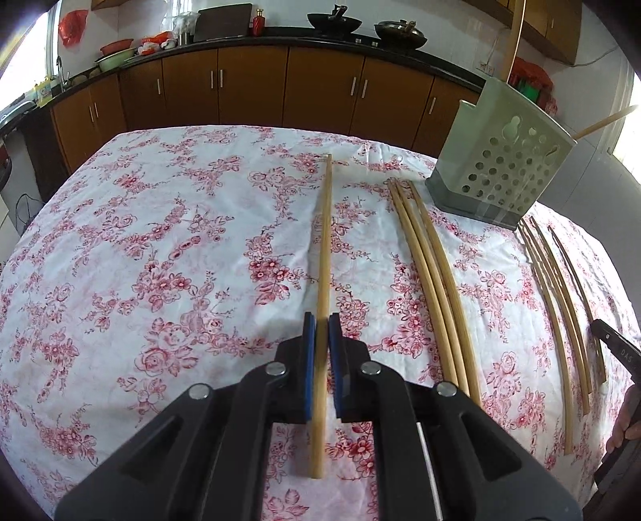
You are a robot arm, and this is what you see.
- What's the z-distance of the surface at column 231, row 123 from the camera?
- 116.4 centimeters.
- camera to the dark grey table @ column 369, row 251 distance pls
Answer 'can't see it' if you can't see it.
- can't see it
- Locate a chopstick with one point. Answer 'can't see it' if you can't see it.
- column 325, row 240
